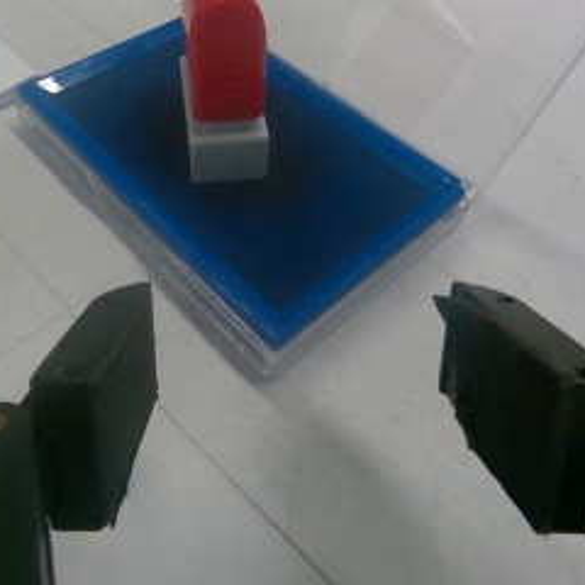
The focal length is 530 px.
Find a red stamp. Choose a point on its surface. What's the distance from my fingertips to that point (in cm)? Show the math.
Where the fingertips would meet: at (294, 322), depth ≈ 11.2 cm
Red stamp: at (225, 74), depth ≈ 13.6 cm
Ahead = object depth - fingertip depth = 13.6 - 11.2 = 2.4 cm
Right of the fingertips ≈ -1.6 cm
Down from the fingertips ≈ -6.2 cm
Straight-line distance = sqrt(ahead^2 + right^2 + down^2) = sqrt(2.4^2 + (-1.6)^2 + (-6.2)^2) = 6.8 cm
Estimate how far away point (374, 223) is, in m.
0.156
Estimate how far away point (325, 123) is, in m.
0.179
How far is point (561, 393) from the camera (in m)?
0.067
